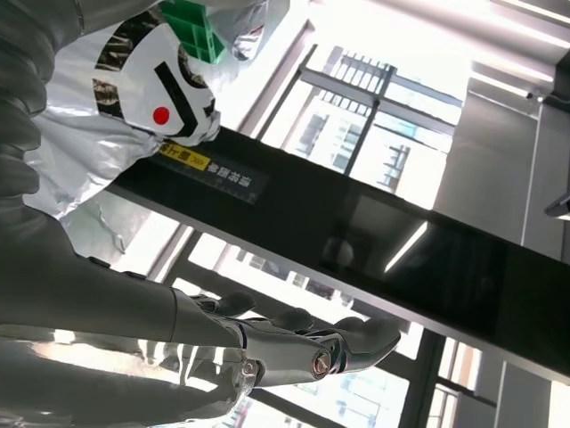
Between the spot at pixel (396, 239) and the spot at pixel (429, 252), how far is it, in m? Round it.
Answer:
approximately 0.05 m
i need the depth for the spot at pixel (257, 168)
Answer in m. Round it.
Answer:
approximately 0.53 m
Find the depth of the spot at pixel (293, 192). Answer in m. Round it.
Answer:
approximately 0.52 m
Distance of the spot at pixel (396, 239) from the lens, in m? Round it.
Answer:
approximately 0.50 m
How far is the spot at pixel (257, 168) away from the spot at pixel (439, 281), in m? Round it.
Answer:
approximately 0.28 m
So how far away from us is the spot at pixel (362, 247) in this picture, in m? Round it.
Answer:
approximately 0.49 m
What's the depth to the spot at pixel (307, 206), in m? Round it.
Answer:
approximately 0.51 m
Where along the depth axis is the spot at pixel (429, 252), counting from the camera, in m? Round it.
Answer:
approximately 0.49 m
